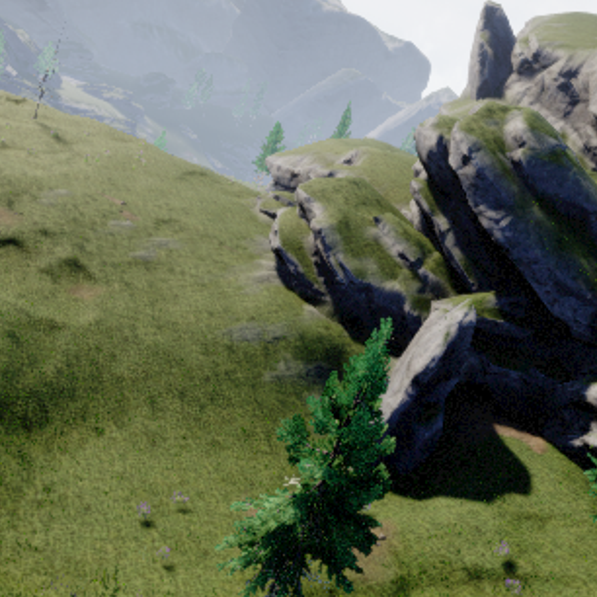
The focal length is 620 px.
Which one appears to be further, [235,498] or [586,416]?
[586,416]

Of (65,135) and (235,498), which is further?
(65,135)

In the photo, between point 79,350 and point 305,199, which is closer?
point 79,350

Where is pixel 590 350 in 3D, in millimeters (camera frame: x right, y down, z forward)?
(16367, 2876, 33191)

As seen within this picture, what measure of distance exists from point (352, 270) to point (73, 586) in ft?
75.1

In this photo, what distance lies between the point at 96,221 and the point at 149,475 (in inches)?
787

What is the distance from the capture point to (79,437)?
94.4 ft

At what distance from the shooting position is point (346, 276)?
3830 cm

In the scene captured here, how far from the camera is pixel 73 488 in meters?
26.0

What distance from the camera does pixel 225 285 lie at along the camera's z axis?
3953 cm

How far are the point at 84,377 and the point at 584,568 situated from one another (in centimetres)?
2336

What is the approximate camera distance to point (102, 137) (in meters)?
58.1

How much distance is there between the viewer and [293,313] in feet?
124

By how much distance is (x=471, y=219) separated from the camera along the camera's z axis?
124 feet

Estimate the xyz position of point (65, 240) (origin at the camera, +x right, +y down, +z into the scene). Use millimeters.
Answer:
(-13512, -3567, 39235)

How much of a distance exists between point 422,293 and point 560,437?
37.4 ft

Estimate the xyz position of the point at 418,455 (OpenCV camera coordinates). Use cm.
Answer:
(592, 747, 2999)

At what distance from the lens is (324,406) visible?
675 inches

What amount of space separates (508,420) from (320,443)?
63.4 feet

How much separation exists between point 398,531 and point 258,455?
25.1 feet

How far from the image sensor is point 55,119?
193ft

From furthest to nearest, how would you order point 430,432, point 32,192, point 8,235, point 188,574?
point 32,192 → point 8,235 → point 430,432 → point 188,574

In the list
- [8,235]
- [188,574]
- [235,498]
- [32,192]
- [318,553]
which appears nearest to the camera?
[318,553]
